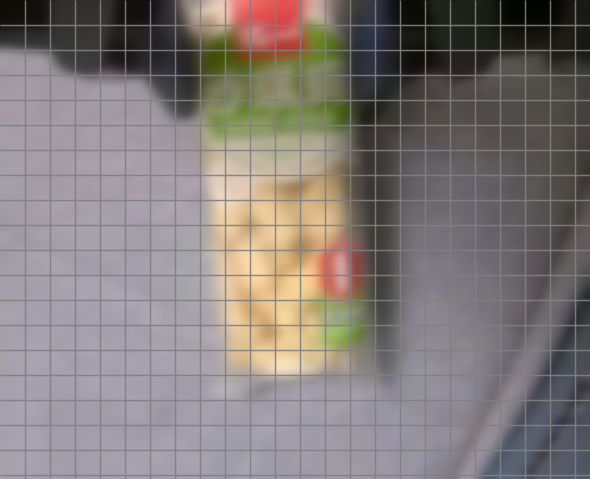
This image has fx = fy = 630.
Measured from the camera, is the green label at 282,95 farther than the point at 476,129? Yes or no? No.
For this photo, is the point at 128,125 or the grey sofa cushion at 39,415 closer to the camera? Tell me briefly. The point at 128,125 is closest.
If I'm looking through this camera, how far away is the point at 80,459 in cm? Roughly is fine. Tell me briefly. About 24 centimeters.
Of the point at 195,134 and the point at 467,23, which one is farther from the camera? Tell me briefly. Looks like the point at 195,134.
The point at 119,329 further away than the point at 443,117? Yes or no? Yes.
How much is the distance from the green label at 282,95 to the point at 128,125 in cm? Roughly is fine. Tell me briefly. My estimate is 7 centimeters.
